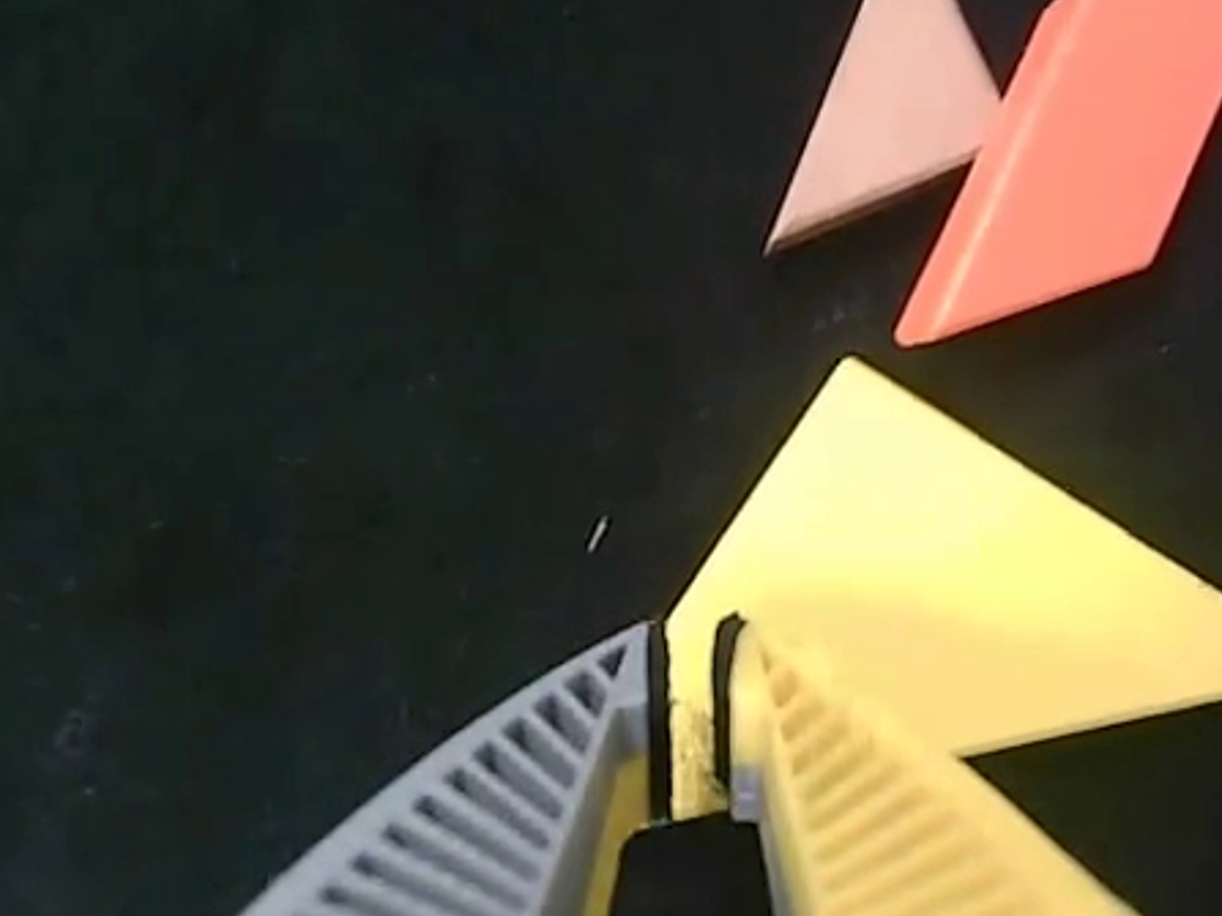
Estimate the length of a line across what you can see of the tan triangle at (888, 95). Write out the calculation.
True size ≈ 2.0 cm
Endpoints: (832, 74), (985, 133)
Size in pixels = √((985 - 832)² + (133 - 74)²) = 164 px
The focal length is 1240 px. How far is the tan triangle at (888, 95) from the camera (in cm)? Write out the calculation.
Depth = focal length × true size / size in pixels = 1240 × 2.0 / 164 = 15.1 cm
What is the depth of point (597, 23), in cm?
16.3
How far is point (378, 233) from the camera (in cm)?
15.7
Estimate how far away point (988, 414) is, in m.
0.156
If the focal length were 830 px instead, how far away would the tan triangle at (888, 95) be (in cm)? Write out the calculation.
Depth = focal length × true size / size in pixels = 830 × 2.0 / 164 = 10.1 cm
